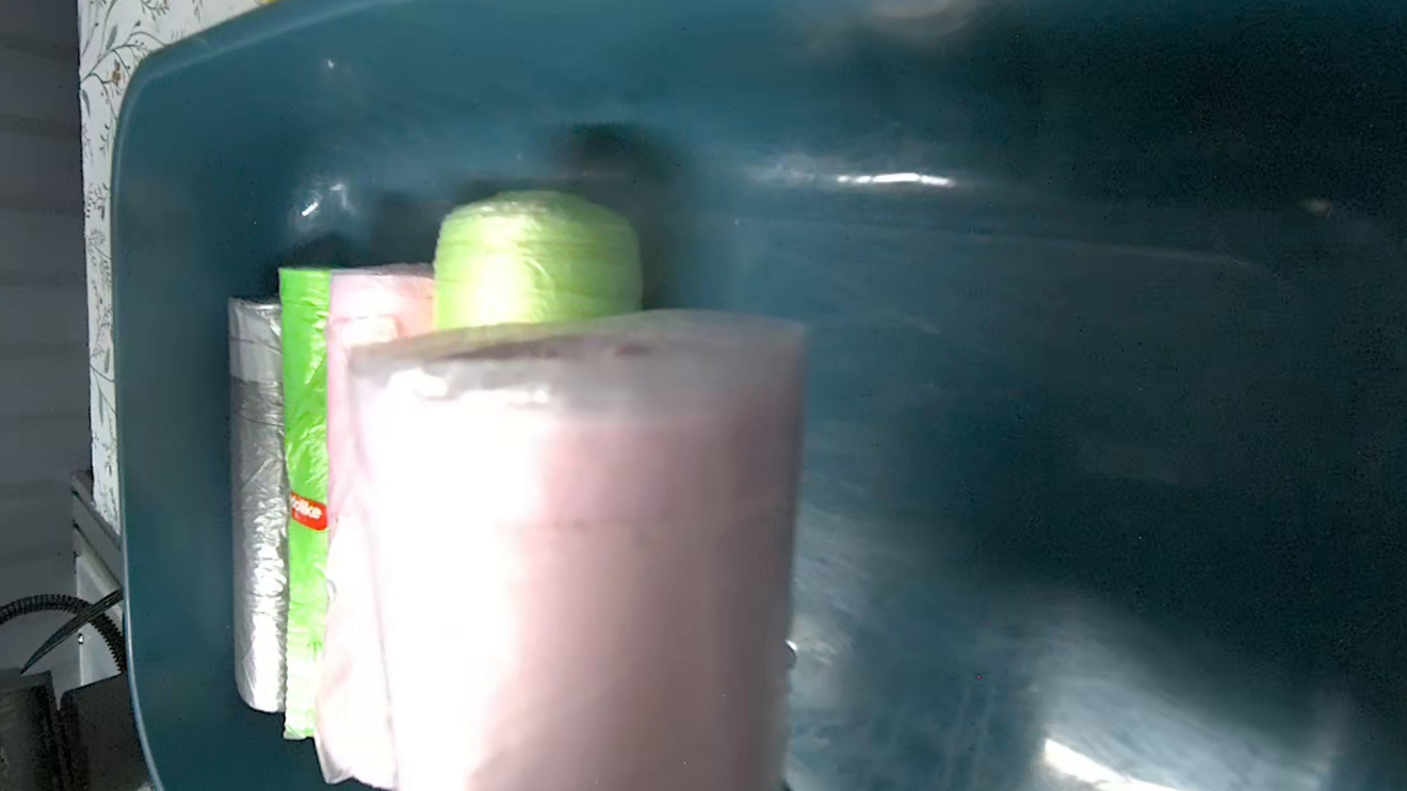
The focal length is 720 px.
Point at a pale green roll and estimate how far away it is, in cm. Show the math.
Pixel: (537, 257)
Edge pixels: (435, 263), (637, 249)
Apparent size = √((637 − 435)² + (263 − 249)²) = 202 px
Real size ≈ 4.6 cm
Depth = focal length × real size / apparent size = 720 × 4.6 / 202 = 16.4 cm
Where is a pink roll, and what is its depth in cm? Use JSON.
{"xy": [381, 302], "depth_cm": 18.6}
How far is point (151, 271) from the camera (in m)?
0.25
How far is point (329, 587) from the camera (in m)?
0.20
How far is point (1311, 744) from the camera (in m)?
0.10
